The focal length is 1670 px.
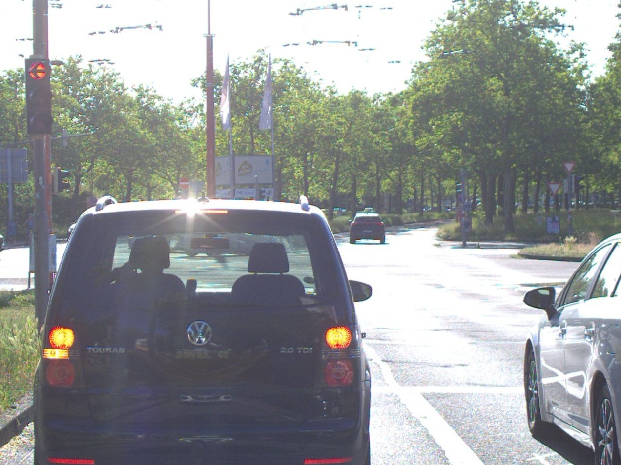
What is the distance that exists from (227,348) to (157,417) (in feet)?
1.54

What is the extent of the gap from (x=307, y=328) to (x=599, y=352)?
7.53 ft

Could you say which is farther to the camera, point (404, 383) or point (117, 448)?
point (404, 383)

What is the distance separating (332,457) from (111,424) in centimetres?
107

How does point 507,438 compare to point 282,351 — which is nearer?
point 282,351

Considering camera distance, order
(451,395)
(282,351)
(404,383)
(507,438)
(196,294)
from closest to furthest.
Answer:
1. (282,351)
2. (196,294)
3. (507,438)
4. (451,395)
5. (404,383)

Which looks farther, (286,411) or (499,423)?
(499,423)

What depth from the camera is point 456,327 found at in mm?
24564

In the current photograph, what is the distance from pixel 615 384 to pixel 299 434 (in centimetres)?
232

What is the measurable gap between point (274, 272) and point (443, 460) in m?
3.06

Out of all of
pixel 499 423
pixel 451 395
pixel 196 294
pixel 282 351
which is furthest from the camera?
pixel 451 395

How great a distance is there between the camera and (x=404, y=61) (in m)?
40.8

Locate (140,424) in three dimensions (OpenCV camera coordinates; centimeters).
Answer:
(-81, 91, 789)

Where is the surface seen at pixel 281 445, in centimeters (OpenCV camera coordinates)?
(-14, 100, 787)

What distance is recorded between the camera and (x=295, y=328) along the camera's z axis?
7987mm

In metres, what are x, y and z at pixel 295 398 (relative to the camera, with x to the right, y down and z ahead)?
(-0.07, 0.79, 8.02)

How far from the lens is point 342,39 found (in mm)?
36611

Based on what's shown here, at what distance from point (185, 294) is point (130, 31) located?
23887mm

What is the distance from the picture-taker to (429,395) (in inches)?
578

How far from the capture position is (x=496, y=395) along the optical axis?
48.2 ft

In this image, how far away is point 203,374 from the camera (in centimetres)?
805

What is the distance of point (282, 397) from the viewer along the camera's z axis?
7.89 meters

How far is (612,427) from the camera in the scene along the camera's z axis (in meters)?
9.45
